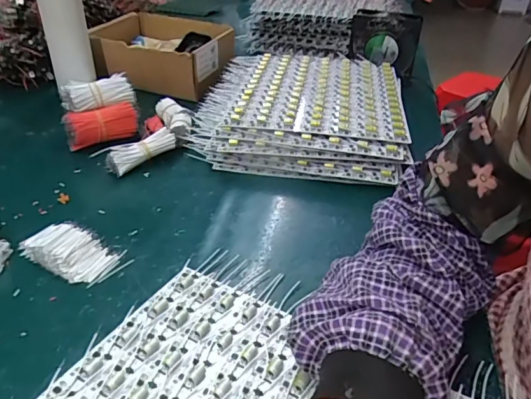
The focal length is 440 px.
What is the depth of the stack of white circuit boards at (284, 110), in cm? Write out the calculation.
Opposite edges: (184, 137), (412, 157)
Actual size: about 35.6 cm
Size in pixels = sqrt((412 - 184)^2 + (157 - 137)^2) = 229 px
Distance from the camera = focal length * actual size / size in pixels = 440 * 35.6 / 229 = 68.4 cm
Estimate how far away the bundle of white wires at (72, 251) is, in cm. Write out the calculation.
Opposite edges: (18, 245), (126, 265)
Actual size: about 10.6 cm
Size in pixels = sqrt((126 - 18)^2 + (265 - 245)^2) = 110 px
Distance from the camera = focal length * actual size / size in pixels = 440 * 10.6 / 110 = 42.4 cm
